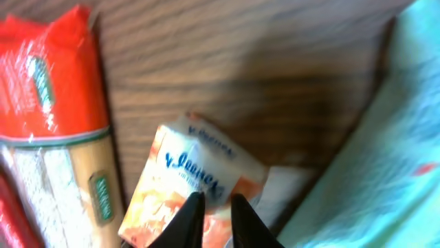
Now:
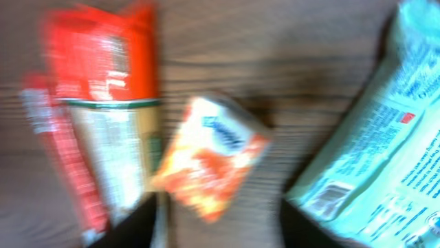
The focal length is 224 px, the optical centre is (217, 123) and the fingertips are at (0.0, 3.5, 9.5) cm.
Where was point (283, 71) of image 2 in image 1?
[259, 95]
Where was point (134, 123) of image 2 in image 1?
[72, 163]
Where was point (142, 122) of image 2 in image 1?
[84, 160]
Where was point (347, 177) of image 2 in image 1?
[341, 242]
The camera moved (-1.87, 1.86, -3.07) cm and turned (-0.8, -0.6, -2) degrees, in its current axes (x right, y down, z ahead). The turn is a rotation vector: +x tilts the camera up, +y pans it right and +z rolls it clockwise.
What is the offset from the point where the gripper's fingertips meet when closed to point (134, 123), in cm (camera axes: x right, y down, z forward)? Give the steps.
In image 1: (72, 163)
Lens distortion: small
Without the rotation = (72, 163) rotated by (0.8, 0.6, 2) degrees = (74, 155)
Parallax in x = 74 - 134 = -60 px
Pixels from centre = 74 - 217 = -143 px
Depth = (focal length * move right - pixels from centre * move ahead) / parallax = (224 * (-1.87) - (-143) * (-3.07)) / (-60) = (-418.88 - 439.01) / (-60) = -857.89 / (-60) = 14.3 cm
Right of the camera = (x - centre x) * depth / focal length = (134 - 217) * 14.3 / 224 = -5.3 cm
Down from the camera = (y - centre y) * depth / focal length = (123 - 123) * 14.3 / 224 = 0.0 cm
From the fingertips = (right, down, depth) - fingertips = (-5.3, 0.0, 14.3) - (0.0, 3.5, 9.5) = (-5.3, -3.5, 4.8) cm
Is that point where the fingertips would close? no
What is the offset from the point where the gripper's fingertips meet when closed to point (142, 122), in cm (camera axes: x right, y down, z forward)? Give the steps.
In image 1: (84, 160)
Lens distortion: small
Without the rotation = (84, 160) rotated by (0.8, 0.6, 2) degrees = (86, 152)
Parallax in x = 86 - 142 = -56 px
Pixels from centre = 86 - 217 = -131 px
Depth = (focal length * move right - pixels from centre * move ahead) / parallax = (224 * (-1.87) - (-131) * (-3.07)) / (-56) = (-418.88 - 402.17) / (-56) = -821.05 / (-56) = 14.7 cm
Right of the camera = (x - centre x) * depth / focal length = (142 - 217) * 14.7 / 224 = -4.9 cm
Down from the camera = (y - centre y) * depth / focal length = (122 - 123) * 14.7 / 224 = -0.1 cm
From the fingertips = (right, down, depth) - fingertips = (-4.9, -0.1, 14.7) - (0.0, 3.5, 9.5) = (-4.9, -3.6, 5.2) cm
Is that point where the fingertips would close? no
